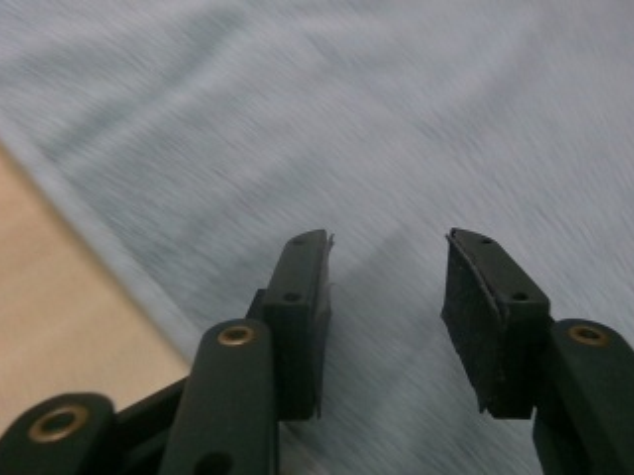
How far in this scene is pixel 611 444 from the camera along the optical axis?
4.9cm

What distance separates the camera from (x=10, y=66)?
166mm

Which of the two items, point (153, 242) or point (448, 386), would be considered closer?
point (448, 386)

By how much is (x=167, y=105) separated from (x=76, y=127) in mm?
32

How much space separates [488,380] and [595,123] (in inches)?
6.80

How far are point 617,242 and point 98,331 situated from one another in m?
0.185

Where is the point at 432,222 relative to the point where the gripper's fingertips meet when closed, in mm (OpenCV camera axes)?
(25, -13, 44)

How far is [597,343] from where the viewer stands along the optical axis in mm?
66

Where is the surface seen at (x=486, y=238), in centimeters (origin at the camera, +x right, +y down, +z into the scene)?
(3.9, 0.0, 9.6)

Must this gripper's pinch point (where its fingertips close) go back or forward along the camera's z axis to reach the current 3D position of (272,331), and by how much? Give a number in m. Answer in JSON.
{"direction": "back", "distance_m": 0.037}

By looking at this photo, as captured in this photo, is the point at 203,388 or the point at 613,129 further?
the point at 613,129

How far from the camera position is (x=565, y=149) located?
7.20 inches

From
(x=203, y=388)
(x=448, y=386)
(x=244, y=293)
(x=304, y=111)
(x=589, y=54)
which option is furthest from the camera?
(x=589, y=54)

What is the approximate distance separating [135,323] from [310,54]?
0.434 ft

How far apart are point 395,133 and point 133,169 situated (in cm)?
10.0

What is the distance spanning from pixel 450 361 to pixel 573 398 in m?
0.062

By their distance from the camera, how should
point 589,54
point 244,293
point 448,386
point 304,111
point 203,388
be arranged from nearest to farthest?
point 203,388
point 448,386
point 244,293
point 304,111
point 589,54

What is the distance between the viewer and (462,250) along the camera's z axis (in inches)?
3.63

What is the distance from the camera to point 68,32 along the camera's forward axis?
0.571ft

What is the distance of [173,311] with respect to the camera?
0.132 metres

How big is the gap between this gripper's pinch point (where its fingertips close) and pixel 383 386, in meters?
0.039

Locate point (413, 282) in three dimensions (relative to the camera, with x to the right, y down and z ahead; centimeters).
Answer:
(3.3, 1.5, 14.4)

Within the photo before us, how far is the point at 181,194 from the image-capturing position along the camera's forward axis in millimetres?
149

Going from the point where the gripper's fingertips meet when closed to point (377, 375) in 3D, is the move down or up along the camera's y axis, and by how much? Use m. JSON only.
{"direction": "down", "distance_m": 0.034}

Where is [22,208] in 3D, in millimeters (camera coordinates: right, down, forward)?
(-93, -9, 143)

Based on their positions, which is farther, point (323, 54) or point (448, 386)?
point (323, 54)

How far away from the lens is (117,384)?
120 mm
